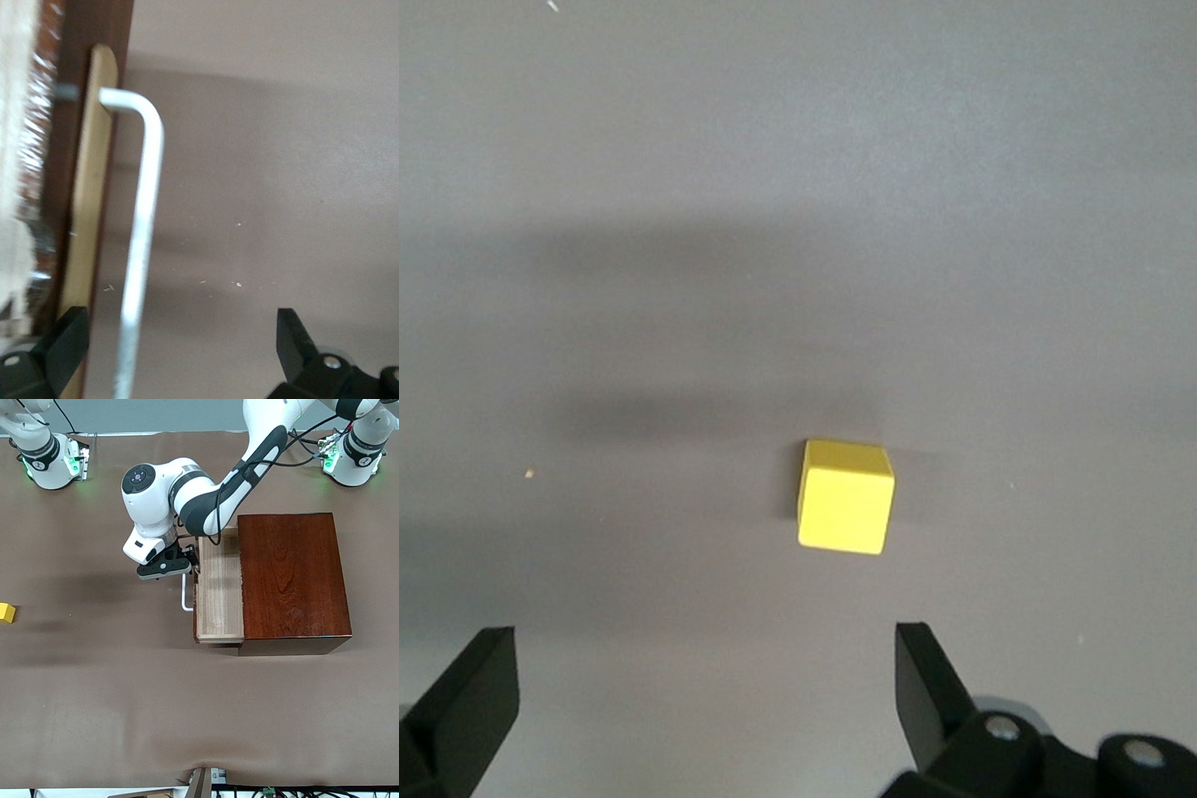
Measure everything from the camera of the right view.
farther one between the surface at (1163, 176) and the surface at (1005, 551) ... surface at (1005, 551)
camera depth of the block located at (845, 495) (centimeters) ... 37.4
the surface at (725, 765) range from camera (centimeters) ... 49.2
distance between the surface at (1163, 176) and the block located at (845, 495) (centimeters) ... 24.9
